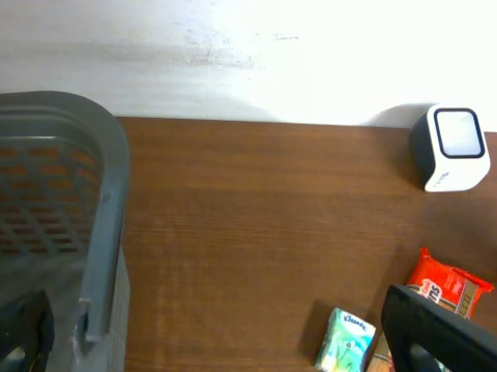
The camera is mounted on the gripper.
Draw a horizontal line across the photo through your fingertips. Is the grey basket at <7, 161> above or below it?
In the photo, the grey basket at <7, 161> is above the fingertips.
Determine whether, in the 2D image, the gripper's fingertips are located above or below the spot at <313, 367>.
In the 2D image, the gripper's fingertips are above the spot at <313, 367>.
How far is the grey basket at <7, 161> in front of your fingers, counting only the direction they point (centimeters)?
Looks like 18.9 cm.
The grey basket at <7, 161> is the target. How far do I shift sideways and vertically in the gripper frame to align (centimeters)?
It's 17.7 cm left and 3.2 cm down.
